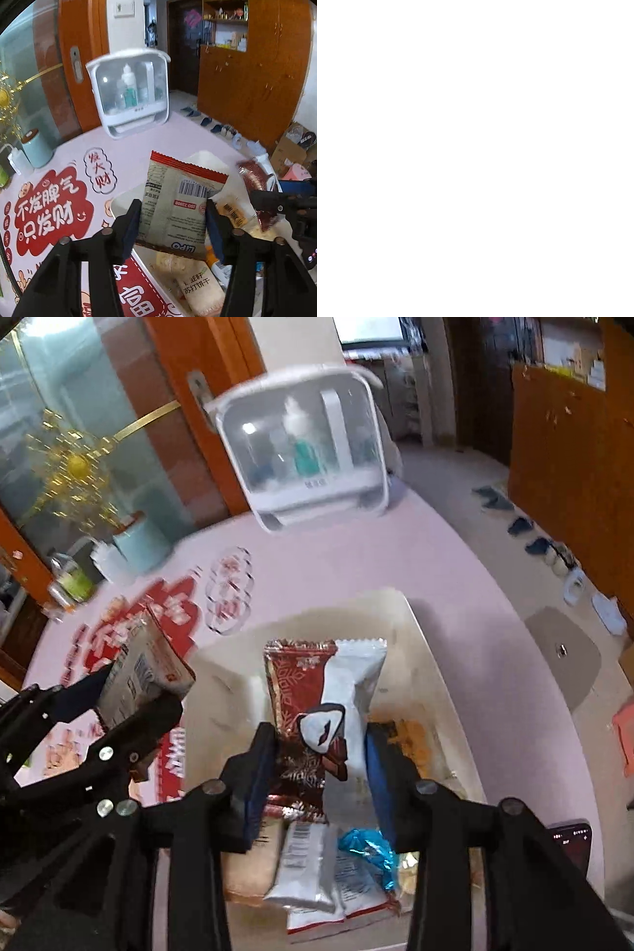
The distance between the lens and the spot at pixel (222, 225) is 7.7 centimeters.
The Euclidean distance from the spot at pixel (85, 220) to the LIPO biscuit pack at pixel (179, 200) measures 31.4 centimeters.
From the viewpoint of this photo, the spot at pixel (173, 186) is 11.1 centimeters away.
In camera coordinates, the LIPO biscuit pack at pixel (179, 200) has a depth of 10.6 centimeters.
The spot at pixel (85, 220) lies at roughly 31.8 centimeters from the camera.
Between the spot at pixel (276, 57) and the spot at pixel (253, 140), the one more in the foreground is the spot at pixel (276, 57).
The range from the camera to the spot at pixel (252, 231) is 20.9 centimeters.
